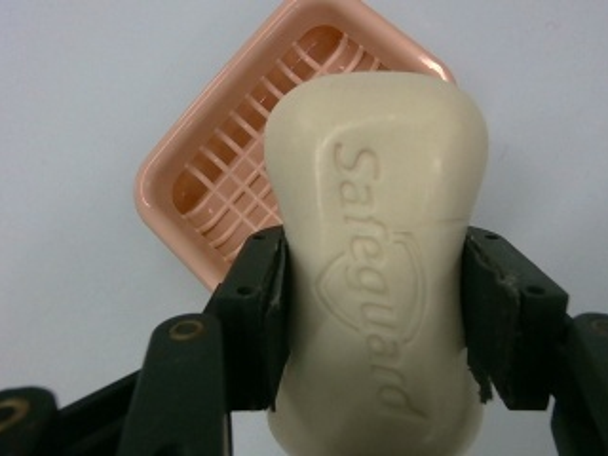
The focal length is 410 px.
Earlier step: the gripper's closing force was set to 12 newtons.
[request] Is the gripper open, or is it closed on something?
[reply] The gripper is closed on an object held between its jaws.
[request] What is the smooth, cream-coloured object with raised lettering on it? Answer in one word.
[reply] Soap
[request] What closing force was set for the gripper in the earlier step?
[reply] 12 newtons
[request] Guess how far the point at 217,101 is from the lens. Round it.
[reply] ~17cm
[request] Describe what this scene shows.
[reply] A black gripper is holding a cream bar of soap embossed with the word Safeguard. Behind it, a pink plastic dish with a grid-like bottom rests on a plain, pale surface.
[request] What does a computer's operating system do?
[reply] It manages the computer's hardware and lets other programs run on it.
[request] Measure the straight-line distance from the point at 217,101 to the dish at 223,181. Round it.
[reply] ~3cm
